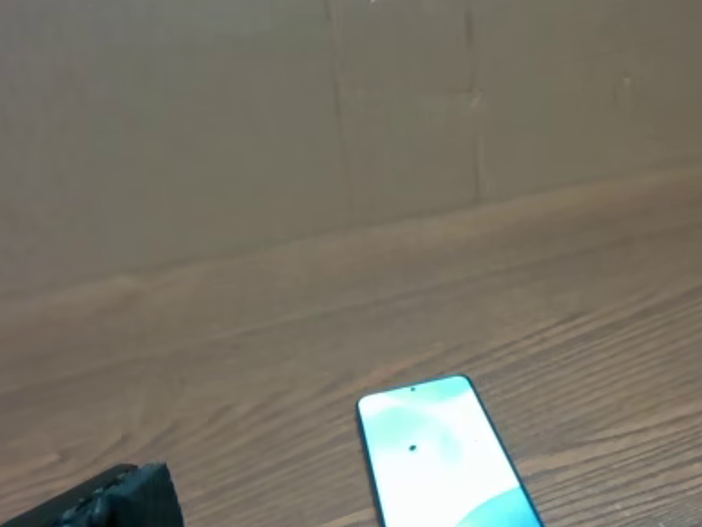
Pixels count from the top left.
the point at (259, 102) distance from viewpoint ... 0.581 m
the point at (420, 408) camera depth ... 0.355 m
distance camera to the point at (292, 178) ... 0.614 m
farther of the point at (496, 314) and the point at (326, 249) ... The point at (326, 249)
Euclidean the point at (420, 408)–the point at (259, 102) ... 0.354 m
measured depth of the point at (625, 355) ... 0.380 m
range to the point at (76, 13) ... 0.527 m
